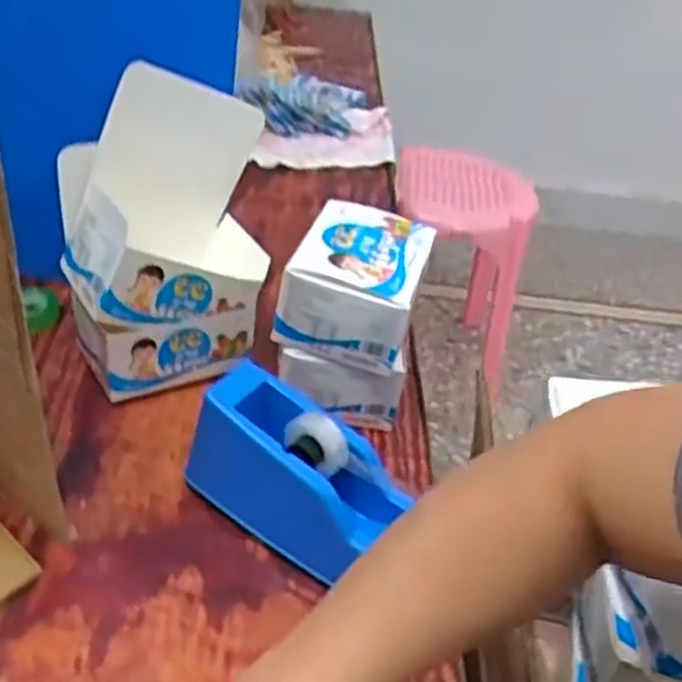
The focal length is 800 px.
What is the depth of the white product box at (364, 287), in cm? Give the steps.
Endpoints: (373, 207), (329, 357)
Real size ≈ 13.6 cm
Size in pixels = sqrt((373 - 329)^2 + (357 - 207)^2) = 156 px
Distance = focal length * real size / size in pixels = 800 * 13.6 / 156 = 69.7 cm
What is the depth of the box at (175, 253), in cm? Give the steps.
Endpoints: (145, 61), (156, 392)
Real size ≈ 29.9 cm
Size in pixels = sqrt((156 - 145)^2 + (392 - 61)^2) = 331 px
Distance = focal length * real size / size in pixels = 800 * 29.9 / 331 = 72.3 cm
